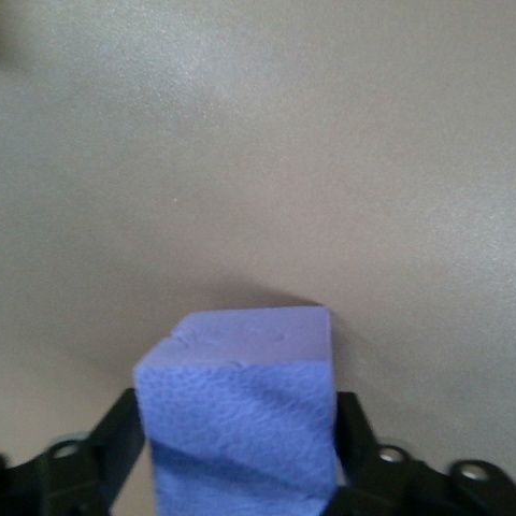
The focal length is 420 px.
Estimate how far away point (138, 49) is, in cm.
16.4
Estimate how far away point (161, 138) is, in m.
0.168
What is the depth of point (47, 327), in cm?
18.8
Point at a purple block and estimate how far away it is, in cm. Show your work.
Pixel: (235, 391)
Edges: (142, 419), (334, 409)
Span in pixels = √((334 - 142)² + (419 - 409)²) = 192 px
Actual span ≈ 5.4 cm
Depth = focal length · actual span / span in pixels = 420 · 5.4 / 192 = 11.8 cm
